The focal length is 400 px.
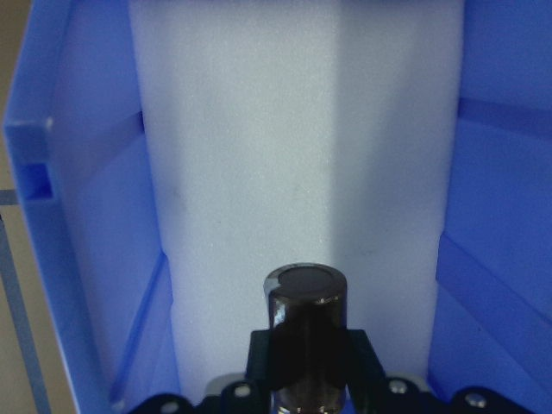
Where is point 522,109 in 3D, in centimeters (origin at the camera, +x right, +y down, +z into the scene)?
(12.1, -4.8, 20.0)

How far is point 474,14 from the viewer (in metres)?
0.226

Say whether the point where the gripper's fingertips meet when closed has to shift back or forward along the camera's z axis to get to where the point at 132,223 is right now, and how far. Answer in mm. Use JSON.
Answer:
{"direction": "forward", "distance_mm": 42}

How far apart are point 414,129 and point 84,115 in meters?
0.188

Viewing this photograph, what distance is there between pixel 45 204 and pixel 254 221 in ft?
0.473

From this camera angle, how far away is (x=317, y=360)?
140 millimetres

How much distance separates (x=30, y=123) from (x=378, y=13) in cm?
18.8

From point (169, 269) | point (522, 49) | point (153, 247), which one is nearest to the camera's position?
point (522, 49)

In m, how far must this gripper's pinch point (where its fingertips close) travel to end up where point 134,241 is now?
0.106

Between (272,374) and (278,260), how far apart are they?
13.8 cm

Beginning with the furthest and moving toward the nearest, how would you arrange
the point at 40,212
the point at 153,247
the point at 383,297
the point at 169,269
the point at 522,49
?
the point at 383,297 → the point at 169,269 → the point at 153,247 → the point at 522,49 → the point at 40,212

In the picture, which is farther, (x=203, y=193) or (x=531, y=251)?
(x=203, y=193)

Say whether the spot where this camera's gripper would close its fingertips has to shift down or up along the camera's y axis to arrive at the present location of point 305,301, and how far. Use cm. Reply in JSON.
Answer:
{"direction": "up", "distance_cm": 2.6}

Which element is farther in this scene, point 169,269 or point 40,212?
point 169,269

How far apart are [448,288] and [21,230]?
11.30 inches

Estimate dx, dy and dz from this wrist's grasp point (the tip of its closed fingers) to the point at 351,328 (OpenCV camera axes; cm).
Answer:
(4.1, 3.2, 13.6)

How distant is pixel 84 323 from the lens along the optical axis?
0.144m

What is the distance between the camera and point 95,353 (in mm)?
149

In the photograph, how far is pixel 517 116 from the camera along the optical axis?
0.204 meters

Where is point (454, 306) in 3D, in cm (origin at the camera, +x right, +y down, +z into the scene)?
(11.9, 7.0, 27.4)

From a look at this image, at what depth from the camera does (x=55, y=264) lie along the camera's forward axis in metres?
0.134

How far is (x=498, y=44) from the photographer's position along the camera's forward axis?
21.1 centimetres

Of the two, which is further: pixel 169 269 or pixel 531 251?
pixel 169 269

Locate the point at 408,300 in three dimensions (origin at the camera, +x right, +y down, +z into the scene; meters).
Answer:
(0.094, 0.071, 0.295)

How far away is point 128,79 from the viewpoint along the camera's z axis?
0.206 metres

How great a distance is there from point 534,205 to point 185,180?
0.191m

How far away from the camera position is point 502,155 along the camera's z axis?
0.216 m
